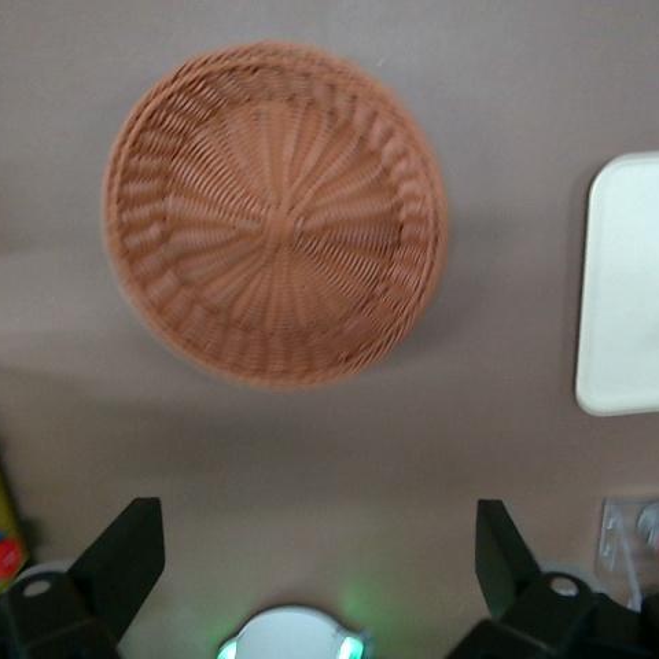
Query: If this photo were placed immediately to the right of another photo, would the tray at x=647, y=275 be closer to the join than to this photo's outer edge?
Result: No
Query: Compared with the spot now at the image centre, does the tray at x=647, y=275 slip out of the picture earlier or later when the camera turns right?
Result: Later
